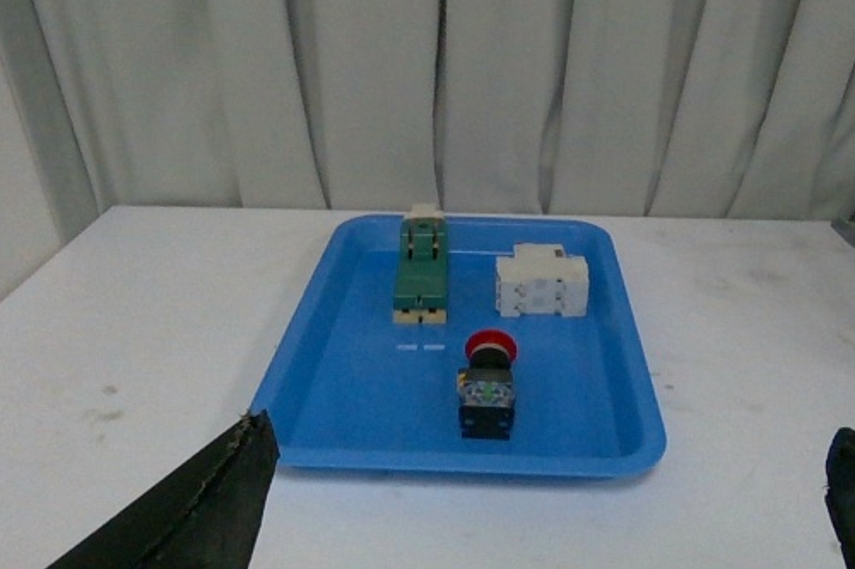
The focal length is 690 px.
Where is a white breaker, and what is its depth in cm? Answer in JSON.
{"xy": [541, 281], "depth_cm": 58.8}
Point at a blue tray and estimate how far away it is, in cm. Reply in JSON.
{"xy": [359, 387], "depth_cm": 50.7}
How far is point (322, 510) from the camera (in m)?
0.411
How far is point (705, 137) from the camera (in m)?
0.684
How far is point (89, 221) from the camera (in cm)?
73.8
